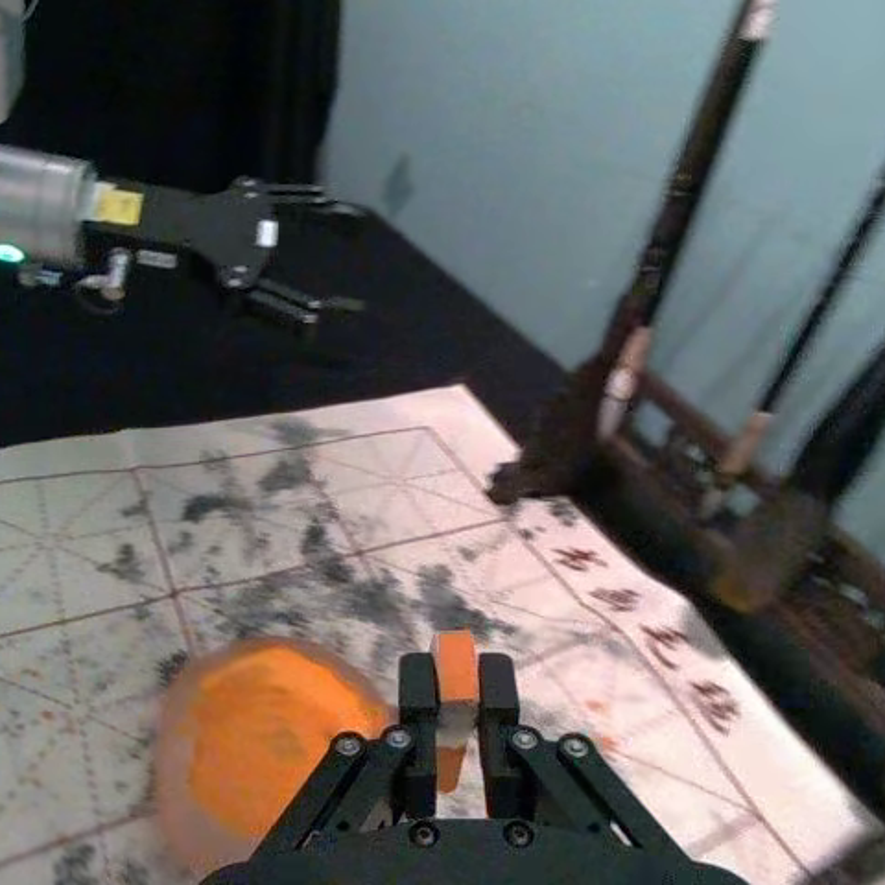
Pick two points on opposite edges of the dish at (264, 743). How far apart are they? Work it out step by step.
Actual size ≈ 8.9 cm
Edges: (156, 814), (330, 654)
Size in pixels = √((330 - 156)² + (814 - 654)²) = 236 px
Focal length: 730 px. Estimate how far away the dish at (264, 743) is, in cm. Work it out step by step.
Depth = focal length · actual size / size in pixels = 730 · 8.9 / 236 = 27.5 cm
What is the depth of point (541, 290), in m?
0.629
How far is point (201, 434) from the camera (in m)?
0.452
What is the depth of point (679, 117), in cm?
48.5
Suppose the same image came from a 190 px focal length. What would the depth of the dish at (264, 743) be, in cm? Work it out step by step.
Depth = focal length · actual size / size in pixels = 190 · 8.9 / 236 = 7.2 cm
